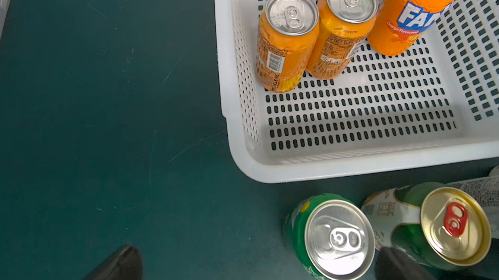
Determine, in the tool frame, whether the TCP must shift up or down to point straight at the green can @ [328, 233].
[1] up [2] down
[2] down
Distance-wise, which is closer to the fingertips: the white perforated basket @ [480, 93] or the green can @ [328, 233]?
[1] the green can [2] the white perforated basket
[1] the green can
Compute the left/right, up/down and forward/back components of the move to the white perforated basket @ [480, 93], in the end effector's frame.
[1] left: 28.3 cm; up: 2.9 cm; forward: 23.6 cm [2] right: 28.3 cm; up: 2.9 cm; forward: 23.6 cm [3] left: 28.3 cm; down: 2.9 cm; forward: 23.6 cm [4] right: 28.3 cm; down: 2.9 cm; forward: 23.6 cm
[4] right: 28.3 cm; down: 2.9 cm; forward: 23.6 cm
